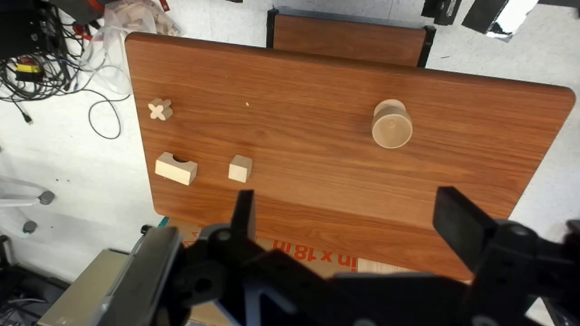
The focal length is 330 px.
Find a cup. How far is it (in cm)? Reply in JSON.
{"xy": [392, 131], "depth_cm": 40.4}
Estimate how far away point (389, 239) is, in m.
0.570
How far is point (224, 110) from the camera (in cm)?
51.2
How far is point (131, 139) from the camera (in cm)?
166.1
